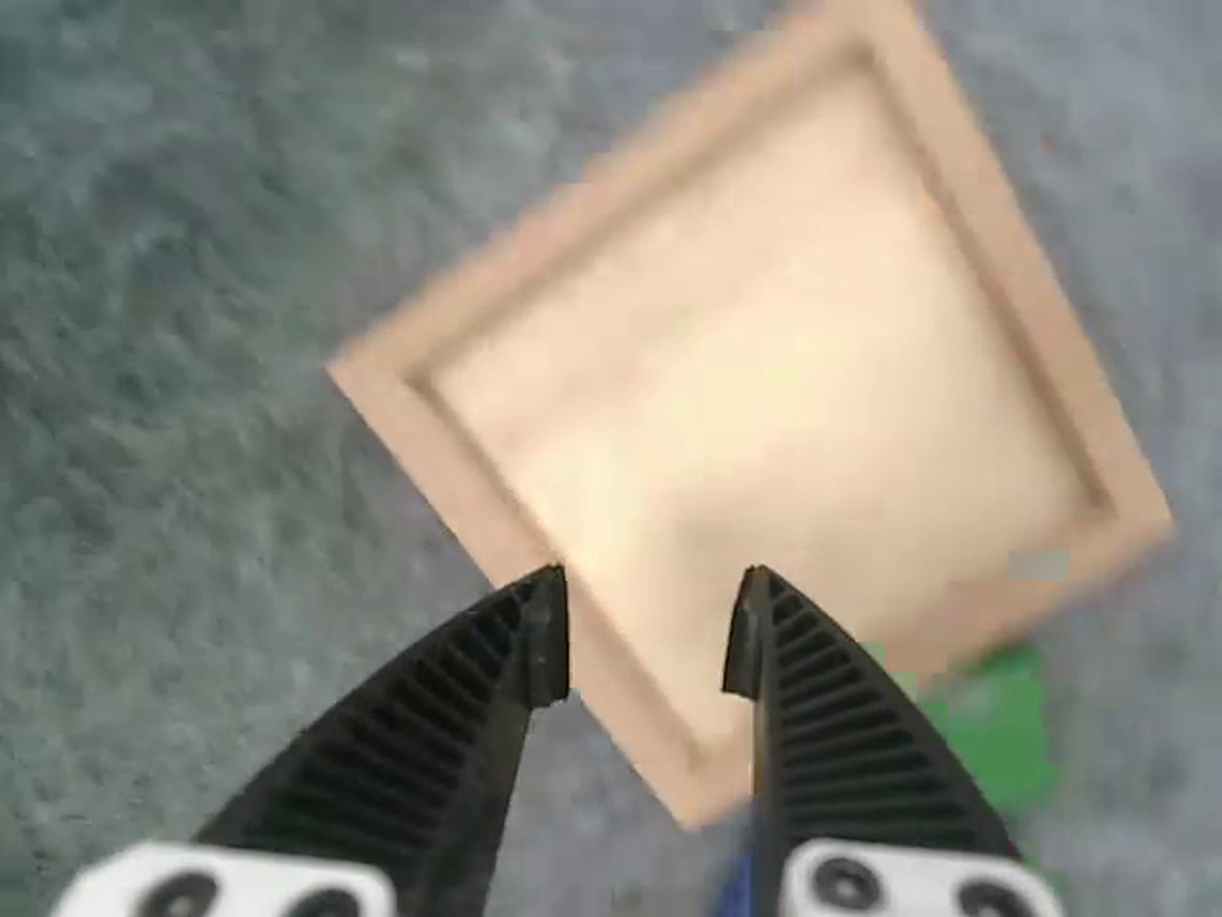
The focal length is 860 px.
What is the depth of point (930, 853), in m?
0.08
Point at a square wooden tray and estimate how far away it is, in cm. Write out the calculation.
Position in the image: (787, 344)
Edges: (599, 162), (970, 658)
Size in pixels = √((970 − 599)² + (658 − 162)²) = 619 px
Physical size ≈ 13.3 cm
Distance = focal length × physical size / size in pixels = 860 × 13.3 / 619 = 18.5 cm
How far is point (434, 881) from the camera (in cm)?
7.8
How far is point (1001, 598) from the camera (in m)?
0.19
